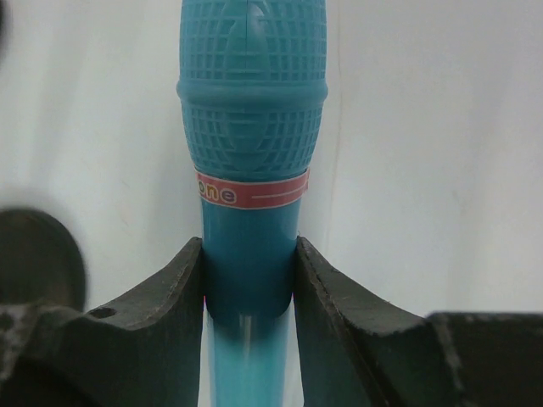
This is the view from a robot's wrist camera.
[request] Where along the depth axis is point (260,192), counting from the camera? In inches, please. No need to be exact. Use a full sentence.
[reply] Point (260,192) sits 4in from the camera.
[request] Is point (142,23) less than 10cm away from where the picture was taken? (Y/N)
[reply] N.
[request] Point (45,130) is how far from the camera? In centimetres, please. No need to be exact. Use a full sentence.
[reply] The z-distance from the camera to point (45,130) is 24cm.
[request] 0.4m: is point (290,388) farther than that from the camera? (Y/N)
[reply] N.
